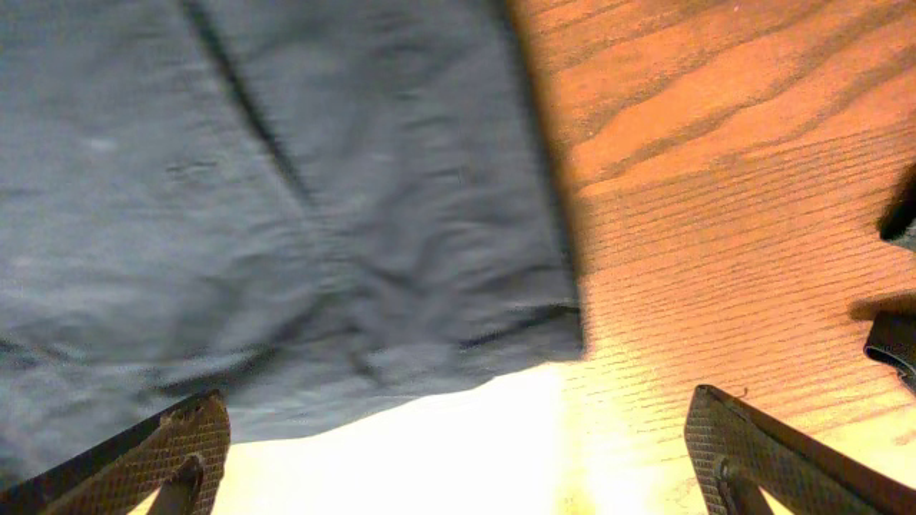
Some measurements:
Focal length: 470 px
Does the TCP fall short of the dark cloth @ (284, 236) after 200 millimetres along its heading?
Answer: nope
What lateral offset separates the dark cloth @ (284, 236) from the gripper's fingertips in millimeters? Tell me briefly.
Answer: I'd say 81 millimetres left.
